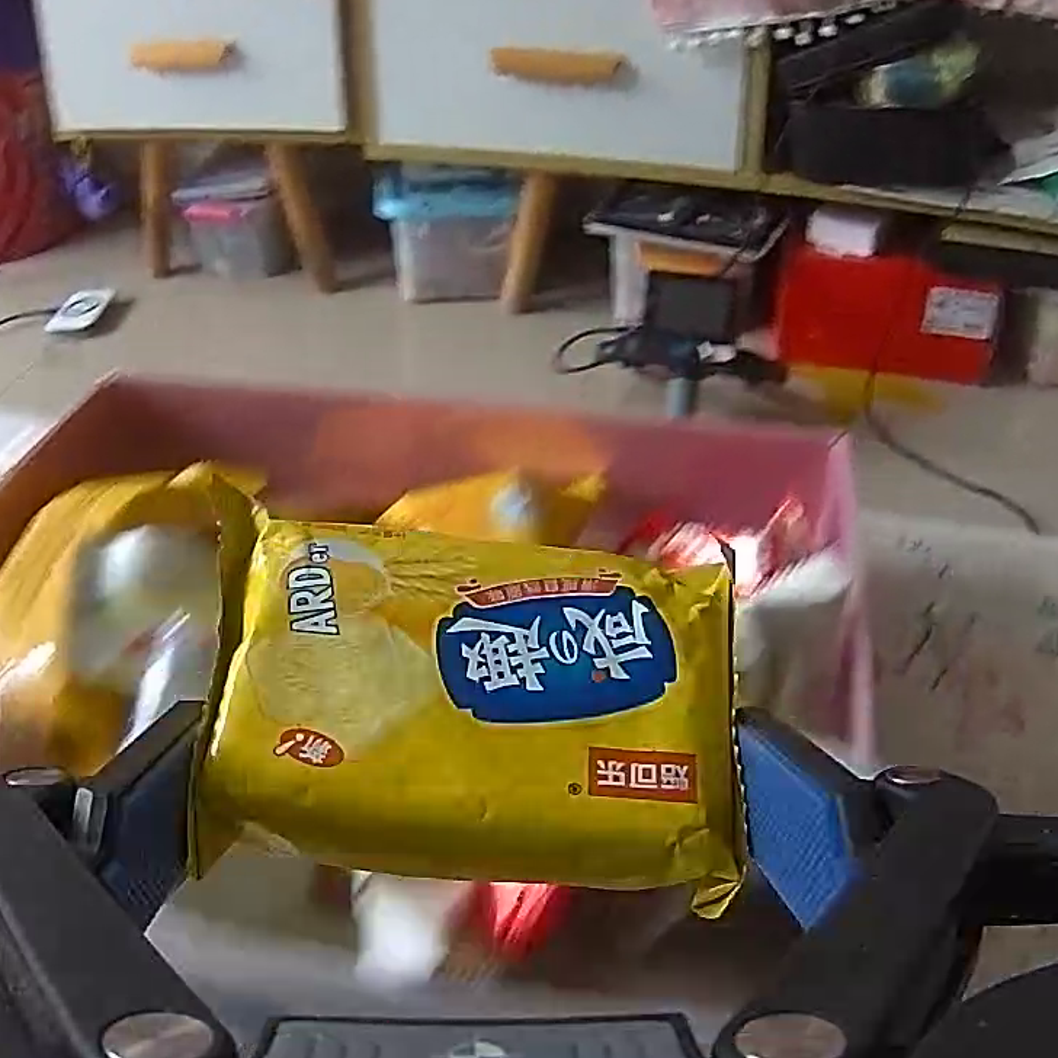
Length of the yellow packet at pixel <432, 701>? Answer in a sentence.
The estimated length of the yellow packet at pixel <432, 701> is 62 millimetres.
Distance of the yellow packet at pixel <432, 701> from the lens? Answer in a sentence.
The distance between the lens and the yellow packet at pixel <432, 701> is 127 millimetres.
